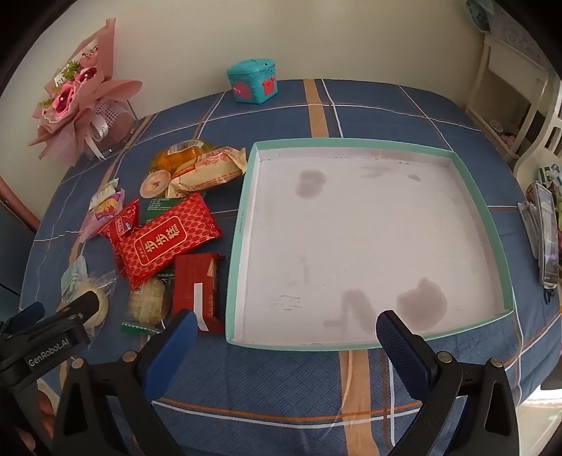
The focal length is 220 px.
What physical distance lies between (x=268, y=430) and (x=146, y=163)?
0.426 meters

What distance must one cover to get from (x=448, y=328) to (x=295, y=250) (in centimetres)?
17.5

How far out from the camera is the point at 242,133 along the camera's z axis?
0.305 m

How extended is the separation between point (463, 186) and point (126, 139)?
2.282ft

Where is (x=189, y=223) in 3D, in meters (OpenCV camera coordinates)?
(-0.098, -0.025, 0.206)

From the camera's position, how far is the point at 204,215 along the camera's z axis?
0.217 meters

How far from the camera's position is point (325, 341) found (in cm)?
16.8

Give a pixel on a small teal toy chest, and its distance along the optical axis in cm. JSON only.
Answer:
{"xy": [251, 81], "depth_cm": 30.6}

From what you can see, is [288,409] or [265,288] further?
[265,288]

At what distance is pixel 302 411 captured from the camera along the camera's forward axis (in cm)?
14.1

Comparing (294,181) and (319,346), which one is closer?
(319,346)

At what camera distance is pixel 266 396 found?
0.493 feet

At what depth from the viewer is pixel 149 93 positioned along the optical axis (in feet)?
1.230

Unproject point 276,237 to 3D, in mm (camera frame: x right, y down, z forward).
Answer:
(-8, -9, 216)

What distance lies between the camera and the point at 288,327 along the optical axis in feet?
0.580

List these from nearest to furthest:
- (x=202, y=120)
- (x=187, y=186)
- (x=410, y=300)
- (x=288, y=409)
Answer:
(x=288, y=409) → (x=410, y=300) → (x=187, y=186) → (x=202, y=120)

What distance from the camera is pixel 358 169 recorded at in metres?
0.247

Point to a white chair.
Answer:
(527, 115)

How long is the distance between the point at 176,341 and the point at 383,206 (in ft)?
0.746
